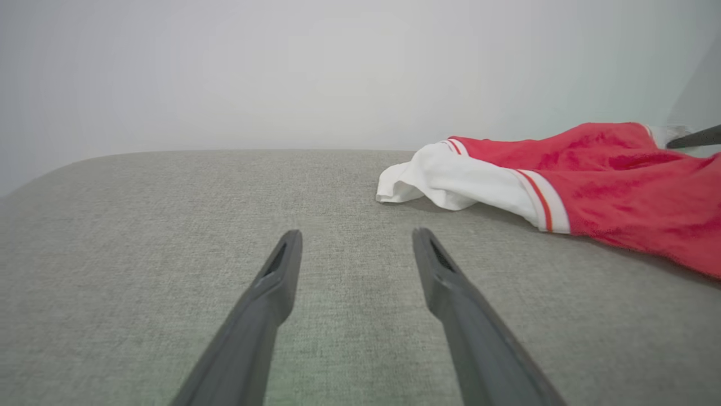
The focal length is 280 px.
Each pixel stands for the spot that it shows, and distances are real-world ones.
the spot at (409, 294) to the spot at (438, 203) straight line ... 8.0 cm
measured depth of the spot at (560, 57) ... 44.3 cm
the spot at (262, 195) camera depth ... 23.7 cm
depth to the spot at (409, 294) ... 15.7 cm
